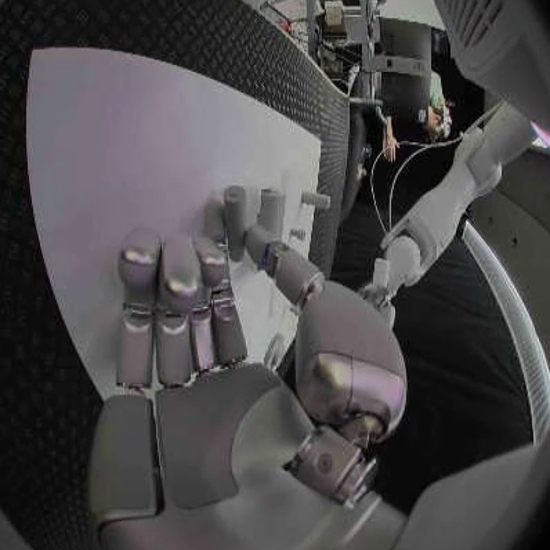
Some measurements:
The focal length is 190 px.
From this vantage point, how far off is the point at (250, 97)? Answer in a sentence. Its depth is about 13.1 cm.
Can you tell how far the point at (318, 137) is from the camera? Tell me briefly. Looks like 30.3 cm.
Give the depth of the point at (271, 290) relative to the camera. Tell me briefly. 26.2 cm.
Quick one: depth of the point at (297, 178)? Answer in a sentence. It's about 25.1 cm away.
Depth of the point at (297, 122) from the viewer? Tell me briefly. Somewhere near 21.8 cm.
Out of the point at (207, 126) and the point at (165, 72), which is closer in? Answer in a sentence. That's the point at (165, 72).
